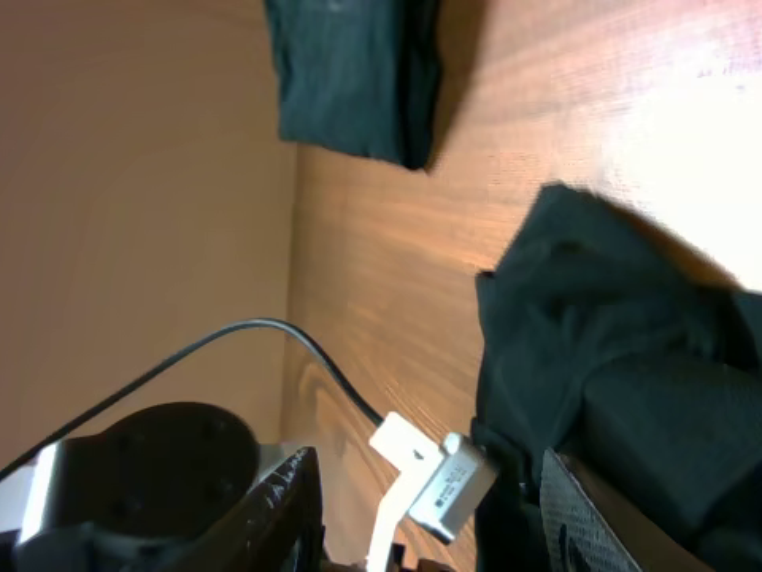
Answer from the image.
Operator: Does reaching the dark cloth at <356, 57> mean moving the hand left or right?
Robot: Easy: left.
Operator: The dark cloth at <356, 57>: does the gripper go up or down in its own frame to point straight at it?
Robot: It's up in the gripper's frame.
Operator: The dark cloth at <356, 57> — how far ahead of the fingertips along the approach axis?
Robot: It's 0.346 m.
